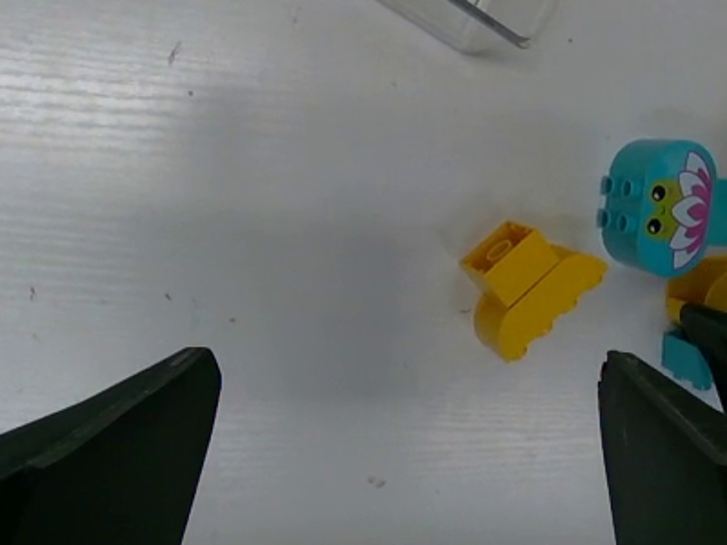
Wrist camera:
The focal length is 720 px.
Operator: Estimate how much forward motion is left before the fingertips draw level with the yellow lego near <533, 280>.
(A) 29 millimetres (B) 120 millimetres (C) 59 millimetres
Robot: B
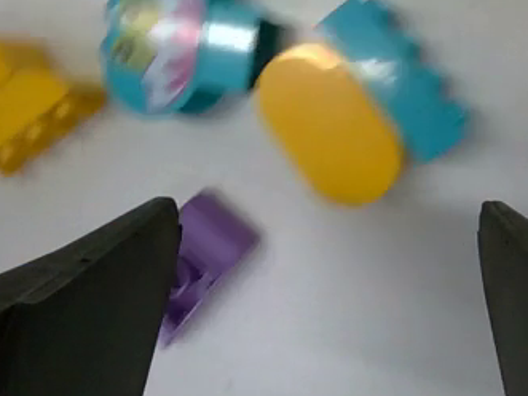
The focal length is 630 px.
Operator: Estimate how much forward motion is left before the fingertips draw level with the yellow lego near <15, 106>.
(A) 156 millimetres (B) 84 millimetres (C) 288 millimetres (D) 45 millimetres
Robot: B
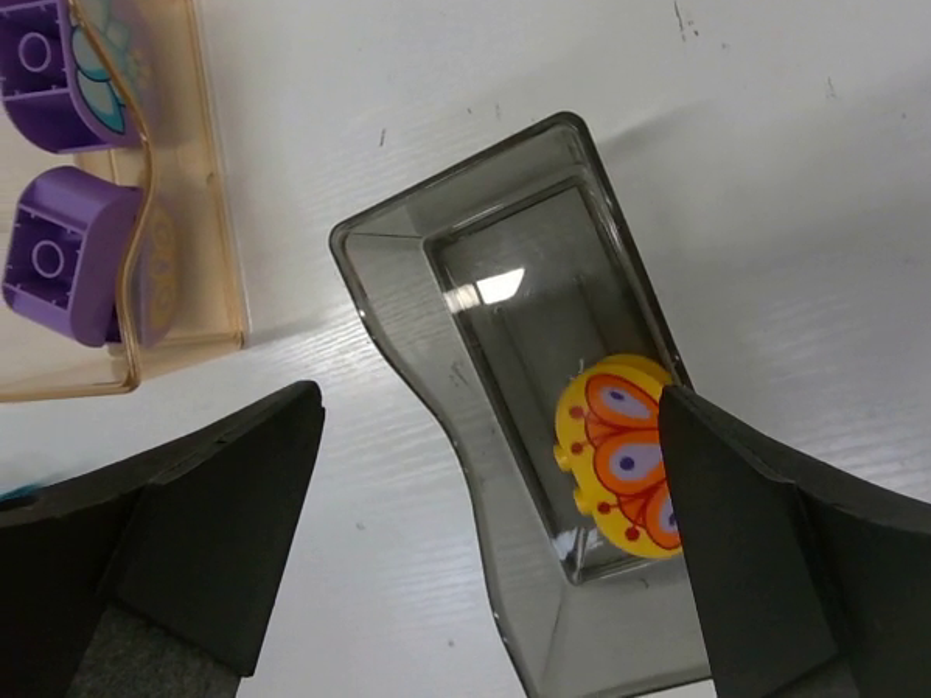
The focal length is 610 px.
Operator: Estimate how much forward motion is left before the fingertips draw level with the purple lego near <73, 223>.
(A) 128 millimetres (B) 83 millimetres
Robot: B
